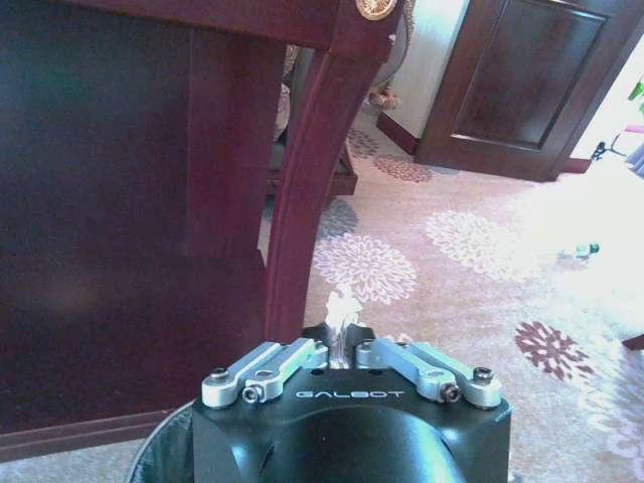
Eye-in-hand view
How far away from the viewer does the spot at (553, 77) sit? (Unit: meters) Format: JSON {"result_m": 1.863}
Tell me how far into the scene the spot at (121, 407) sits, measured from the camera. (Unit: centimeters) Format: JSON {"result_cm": 64.2}
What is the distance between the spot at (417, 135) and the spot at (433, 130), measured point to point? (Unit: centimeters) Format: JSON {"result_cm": 11.4}
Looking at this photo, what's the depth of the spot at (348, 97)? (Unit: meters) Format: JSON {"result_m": 0.446}
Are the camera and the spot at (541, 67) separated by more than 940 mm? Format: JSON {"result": true}
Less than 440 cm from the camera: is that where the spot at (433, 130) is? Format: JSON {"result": true}
